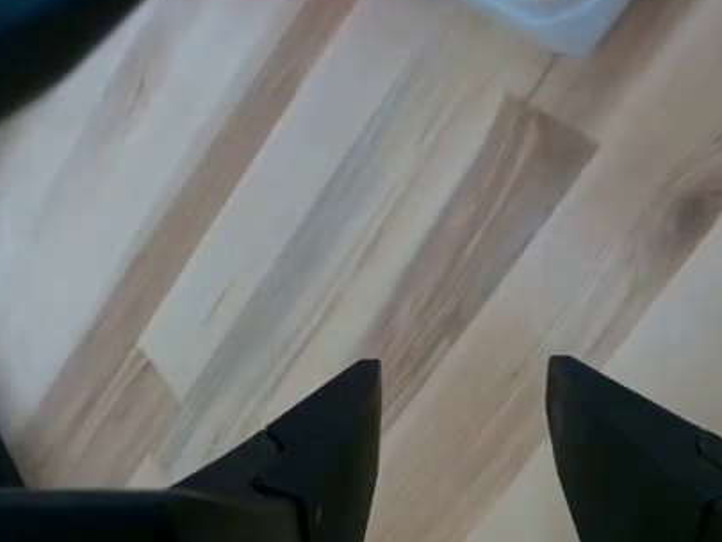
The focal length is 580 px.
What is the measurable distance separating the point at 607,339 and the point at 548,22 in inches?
3.79

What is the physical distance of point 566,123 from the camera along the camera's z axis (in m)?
0.190

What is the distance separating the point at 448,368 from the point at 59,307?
0.766 ft

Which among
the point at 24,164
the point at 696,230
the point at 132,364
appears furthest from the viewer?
the point at 24,164

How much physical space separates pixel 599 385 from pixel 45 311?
1.067ft

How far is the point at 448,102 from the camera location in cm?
21.7

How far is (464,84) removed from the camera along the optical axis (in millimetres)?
214

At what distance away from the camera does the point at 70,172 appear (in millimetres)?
347

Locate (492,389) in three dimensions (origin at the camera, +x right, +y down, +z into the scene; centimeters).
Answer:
(4.4, 3.9, 18.6)

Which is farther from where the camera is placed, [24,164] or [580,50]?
[24,164]

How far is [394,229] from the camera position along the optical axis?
8.64 inches

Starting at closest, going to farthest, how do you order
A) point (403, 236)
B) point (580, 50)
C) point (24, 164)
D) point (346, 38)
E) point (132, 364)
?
1. point (580, 50)
2. point (403, 236)
3. point (346, 38)
4. point (132, 364)
5. point (24, 164)

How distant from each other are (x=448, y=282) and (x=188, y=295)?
5.18 inches

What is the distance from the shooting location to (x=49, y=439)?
12.23 inches

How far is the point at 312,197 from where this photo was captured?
0.244 metres

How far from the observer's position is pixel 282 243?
24.9 centimetres

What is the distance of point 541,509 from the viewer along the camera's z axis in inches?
6.73

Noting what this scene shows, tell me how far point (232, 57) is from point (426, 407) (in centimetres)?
19.5

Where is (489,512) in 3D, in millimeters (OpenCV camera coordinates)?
(41, 77, 180)

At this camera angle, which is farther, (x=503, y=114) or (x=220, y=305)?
(x=220, y=305)

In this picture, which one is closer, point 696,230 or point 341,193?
point 696,230

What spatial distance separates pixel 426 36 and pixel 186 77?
139 millimetres

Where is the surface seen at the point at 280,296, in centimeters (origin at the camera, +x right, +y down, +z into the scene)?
(-3.3, 1.1, 24.4)
